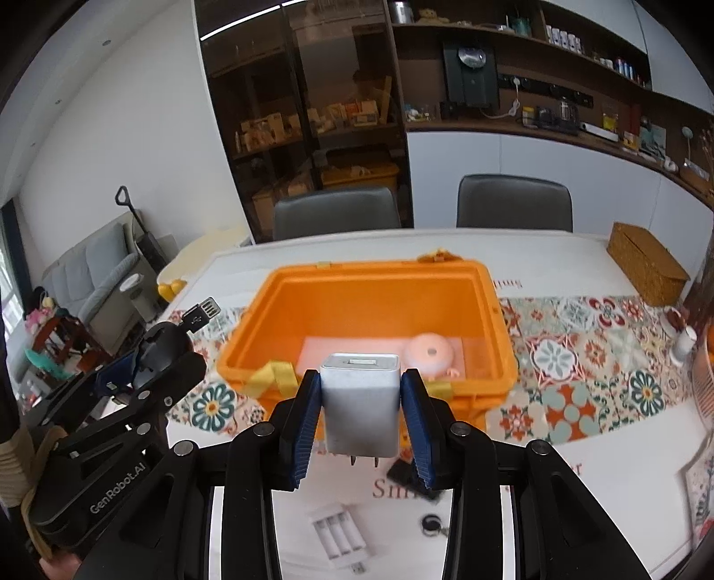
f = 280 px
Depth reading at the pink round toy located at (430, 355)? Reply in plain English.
From where the picture was taken, the pink round toy located at (430, 355) is about 357 mm away.
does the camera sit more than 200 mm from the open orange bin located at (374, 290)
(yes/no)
Yes.
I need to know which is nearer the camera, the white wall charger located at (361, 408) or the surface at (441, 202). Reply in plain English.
Looking at the white wall charger located at (361, 408) and the surface at (441, 202), what sits nearer the lens is the white wall charger located at (361, 408).
